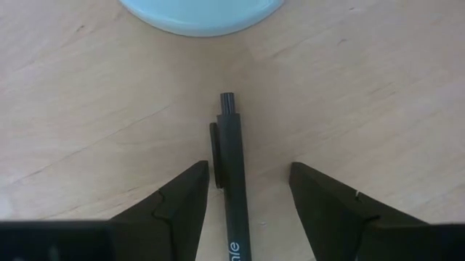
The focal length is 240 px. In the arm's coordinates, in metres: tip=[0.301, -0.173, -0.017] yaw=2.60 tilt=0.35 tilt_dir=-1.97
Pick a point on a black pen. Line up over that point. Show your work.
Black pen: at (235, 181)
Where the gripper would land: (255, 170)
Offset right in the picture ≈ -0.009 m
Offset up in the picture ≈ -0.004 m
Picture right, in the arm's axes = (cos(yaw), sin(yaw)) = (cos(2.60), sin(2.60)) = (-0.857, 0.516)
Picture up, in the arm's axes = (-sin(yaw), cos(yaw)) = (-0.516, -0.857)
Move = offset right * picture right + offset up * picture up = -0.009 * (-0.857, 0.516) + (-0.004) * (-0.516, -0.857) = (0.010, -0.001) m
Target = tip + move = (0.301, -0.173) + (0.010, -0.001) = (0.311, -0.174) m
Length of the move = sqrt(0.010^2 + (-0.001)^2) = 0.010 m
Lined up before moving (within 0.02 m)? 0.010 < 0.02, so yes
